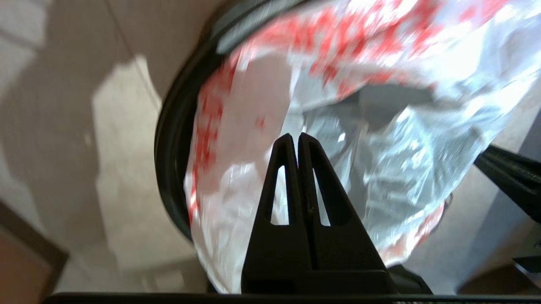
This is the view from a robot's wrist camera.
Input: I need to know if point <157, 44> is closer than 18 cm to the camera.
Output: no
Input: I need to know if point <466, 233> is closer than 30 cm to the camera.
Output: no
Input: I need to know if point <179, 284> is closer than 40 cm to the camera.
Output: no
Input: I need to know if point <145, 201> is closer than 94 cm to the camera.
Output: yes
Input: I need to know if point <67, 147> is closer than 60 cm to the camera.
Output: yes
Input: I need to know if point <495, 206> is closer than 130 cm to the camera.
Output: yes
